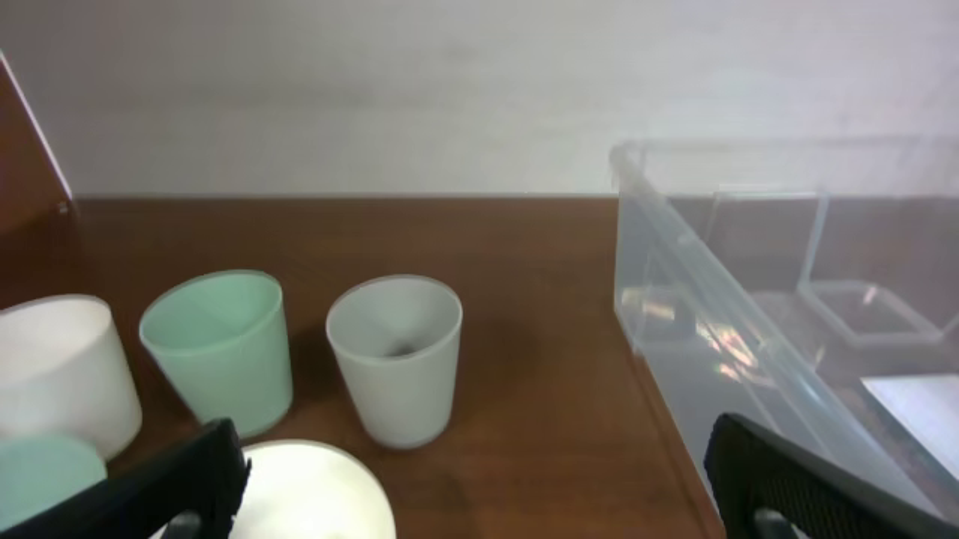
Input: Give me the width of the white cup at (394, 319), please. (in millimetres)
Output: Looks like 66 mm.
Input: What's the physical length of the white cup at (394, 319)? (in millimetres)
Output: I'd put the white cup at (394, 319) at 102 mm.
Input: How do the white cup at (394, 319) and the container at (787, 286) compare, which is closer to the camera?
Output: Looks like the white cup.
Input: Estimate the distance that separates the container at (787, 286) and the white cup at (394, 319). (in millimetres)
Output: I'd say 344 mm.
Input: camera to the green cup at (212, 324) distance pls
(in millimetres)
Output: Close to 318 mm.
